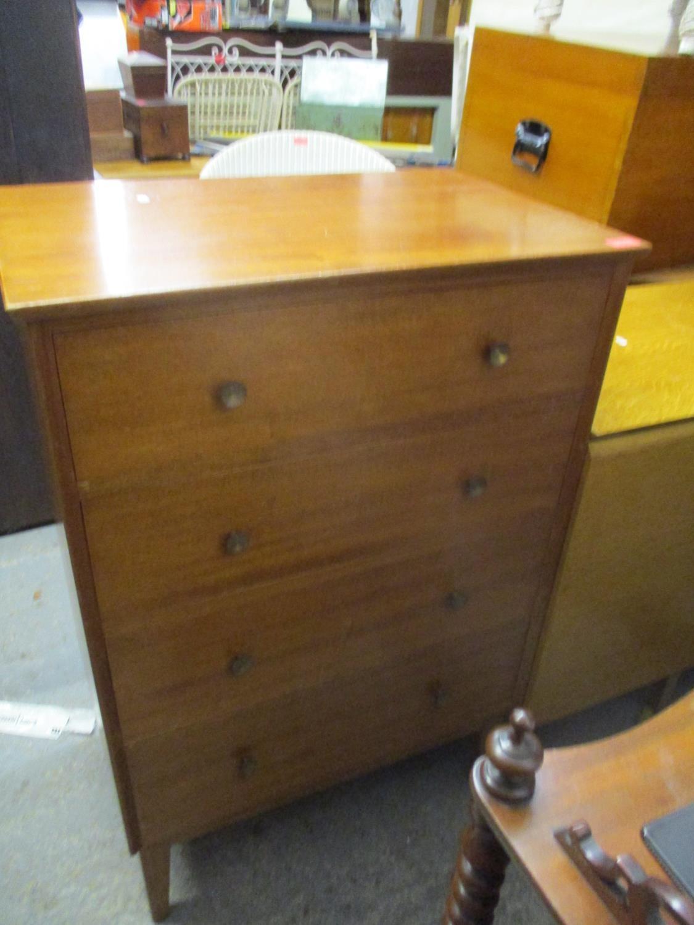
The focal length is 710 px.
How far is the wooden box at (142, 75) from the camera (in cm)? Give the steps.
Endpoints: (120, 75), (167, 75)
Physical span ≈ 14.0 cm
Span in the image = 167 − 120 = 47 px
Depth = focal length × physical span ÷ span in the image = 710 × 14.0 ÷ 47 = 211.5 cm
